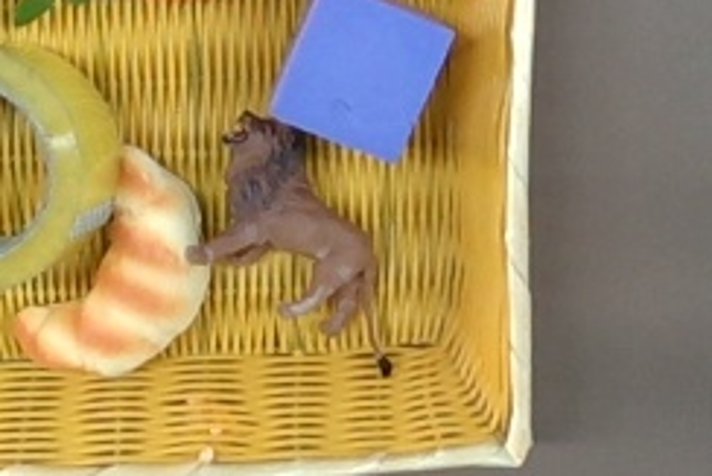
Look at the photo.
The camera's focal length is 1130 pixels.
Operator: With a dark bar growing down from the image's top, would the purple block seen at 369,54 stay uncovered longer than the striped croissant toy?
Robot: no
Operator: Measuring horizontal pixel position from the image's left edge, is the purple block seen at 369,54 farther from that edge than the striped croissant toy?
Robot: yes
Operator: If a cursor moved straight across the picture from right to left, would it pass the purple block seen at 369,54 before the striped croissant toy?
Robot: yes
